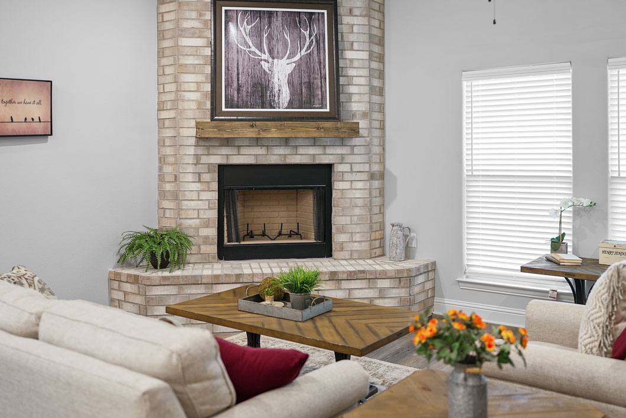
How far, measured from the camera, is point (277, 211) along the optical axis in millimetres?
5145

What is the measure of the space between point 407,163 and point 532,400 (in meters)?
3.31

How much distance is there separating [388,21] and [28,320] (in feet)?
13.5

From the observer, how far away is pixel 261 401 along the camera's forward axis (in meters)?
1.75

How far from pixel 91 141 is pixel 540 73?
3553 mm

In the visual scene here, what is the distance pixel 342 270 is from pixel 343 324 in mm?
1713

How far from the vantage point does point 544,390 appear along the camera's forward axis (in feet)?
7.16

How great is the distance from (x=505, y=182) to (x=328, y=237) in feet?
5.13

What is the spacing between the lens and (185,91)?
4695 mm

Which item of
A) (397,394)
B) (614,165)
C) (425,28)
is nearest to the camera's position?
(397,394)

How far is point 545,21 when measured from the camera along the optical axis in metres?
4.30

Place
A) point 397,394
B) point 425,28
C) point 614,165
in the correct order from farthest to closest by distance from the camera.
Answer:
point 425,28, point 614,165, point 397,394

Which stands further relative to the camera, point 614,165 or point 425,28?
point 425,28

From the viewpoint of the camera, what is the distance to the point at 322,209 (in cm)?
502

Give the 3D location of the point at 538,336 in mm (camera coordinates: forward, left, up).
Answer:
(2826, -1127, -637)

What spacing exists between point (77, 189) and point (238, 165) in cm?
131

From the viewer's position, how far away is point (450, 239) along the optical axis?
15.9ft

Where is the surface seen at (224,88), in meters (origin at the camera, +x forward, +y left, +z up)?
(4.69, 0.73, 1.00)

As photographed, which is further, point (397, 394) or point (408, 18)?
point (408, 18)

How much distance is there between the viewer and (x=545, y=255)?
13.1ft

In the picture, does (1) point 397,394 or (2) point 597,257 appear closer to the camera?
(1) point 397,394

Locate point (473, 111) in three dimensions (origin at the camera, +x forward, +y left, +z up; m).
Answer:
(4.67, -1.33, 0.80)

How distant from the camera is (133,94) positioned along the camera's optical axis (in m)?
4.71
